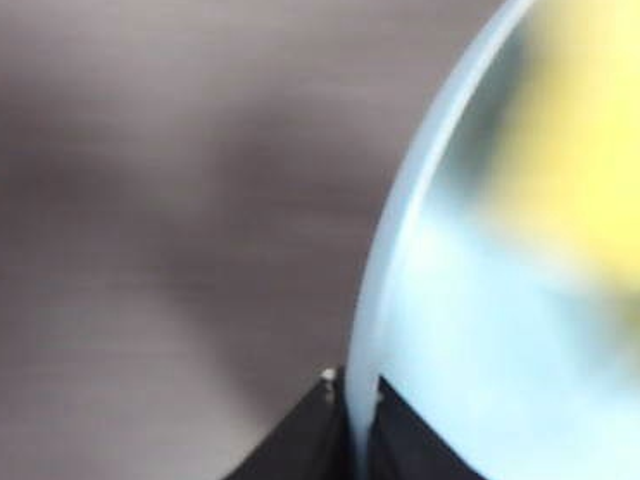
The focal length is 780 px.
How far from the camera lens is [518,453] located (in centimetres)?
15.6

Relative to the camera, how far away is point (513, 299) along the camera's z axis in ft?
0.52

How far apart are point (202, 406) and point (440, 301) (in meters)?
0.11

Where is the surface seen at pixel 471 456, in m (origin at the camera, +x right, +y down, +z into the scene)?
(0.029, 0.041, 0.149)

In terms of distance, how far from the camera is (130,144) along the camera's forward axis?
0.25m

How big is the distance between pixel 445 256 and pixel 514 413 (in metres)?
0.04

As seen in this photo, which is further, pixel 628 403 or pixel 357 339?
pixel 628 403

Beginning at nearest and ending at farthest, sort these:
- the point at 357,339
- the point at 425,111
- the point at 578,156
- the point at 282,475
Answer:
the point at 282,475 → the point at 357,339 → the point at 578,156 → the point at 425,111

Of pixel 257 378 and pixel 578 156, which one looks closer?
pixel 578 156

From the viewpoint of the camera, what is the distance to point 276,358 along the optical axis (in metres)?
0.25

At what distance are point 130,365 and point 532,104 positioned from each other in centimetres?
14.2

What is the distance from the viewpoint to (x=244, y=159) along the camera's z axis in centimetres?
26.0

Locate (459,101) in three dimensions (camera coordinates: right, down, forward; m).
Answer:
(0.022, -0.022, 0.123)

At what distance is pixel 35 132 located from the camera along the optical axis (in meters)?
0.25

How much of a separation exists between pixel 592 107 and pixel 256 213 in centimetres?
12.3

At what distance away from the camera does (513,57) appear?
151mm

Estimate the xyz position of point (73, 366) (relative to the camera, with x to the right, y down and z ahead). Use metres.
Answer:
(-0.072, 0.037, 0.232)

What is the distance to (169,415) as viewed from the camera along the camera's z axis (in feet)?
0.77

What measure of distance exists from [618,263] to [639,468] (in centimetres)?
4.6

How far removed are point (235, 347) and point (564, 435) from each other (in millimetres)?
112

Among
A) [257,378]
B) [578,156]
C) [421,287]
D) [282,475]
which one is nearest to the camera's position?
[282,475]

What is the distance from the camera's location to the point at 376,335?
115mm
